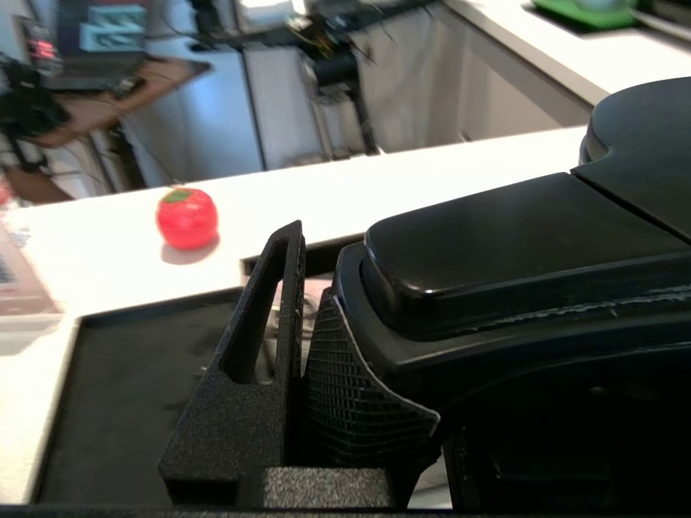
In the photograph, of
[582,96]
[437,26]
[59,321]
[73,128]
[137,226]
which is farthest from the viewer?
[437,26]

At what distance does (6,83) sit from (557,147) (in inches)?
42.74

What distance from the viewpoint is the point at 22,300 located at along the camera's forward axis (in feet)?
1.53

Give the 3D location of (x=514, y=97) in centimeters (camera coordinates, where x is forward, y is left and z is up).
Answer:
(114.6, -40.3, 38.9)

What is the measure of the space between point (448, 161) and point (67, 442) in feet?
1.85

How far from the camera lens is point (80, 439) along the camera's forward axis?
0.38 meters

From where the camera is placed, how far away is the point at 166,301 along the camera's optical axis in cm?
48.1

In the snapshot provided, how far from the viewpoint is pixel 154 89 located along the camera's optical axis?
118.6 cm

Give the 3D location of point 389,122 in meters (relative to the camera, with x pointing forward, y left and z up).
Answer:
(1.839, -0.168, 0.532)

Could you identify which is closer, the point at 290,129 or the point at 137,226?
the point at 137,226

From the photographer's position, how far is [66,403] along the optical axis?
1.314 feet

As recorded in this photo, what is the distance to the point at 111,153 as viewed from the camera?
1.42 meters

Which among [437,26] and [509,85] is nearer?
[509,85]

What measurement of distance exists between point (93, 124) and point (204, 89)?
0.76 metres

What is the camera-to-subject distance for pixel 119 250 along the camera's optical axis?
57.3 cm

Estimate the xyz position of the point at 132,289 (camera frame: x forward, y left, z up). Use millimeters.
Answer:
(519, 245, -35)

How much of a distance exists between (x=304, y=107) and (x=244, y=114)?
0.782ft

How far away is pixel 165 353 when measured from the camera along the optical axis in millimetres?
437

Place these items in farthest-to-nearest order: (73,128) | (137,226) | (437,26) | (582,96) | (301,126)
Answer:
(301,126) → (437,26) → (73,128) → (582,96) → (137,226)

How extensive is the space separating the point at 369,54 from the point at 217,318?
1.37 m

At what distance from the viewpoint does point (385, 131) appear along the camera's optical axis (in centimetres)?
186.2

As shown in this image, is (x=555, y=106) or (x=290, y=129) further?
(x=290, y=129)

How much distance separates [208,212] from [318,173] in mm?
189
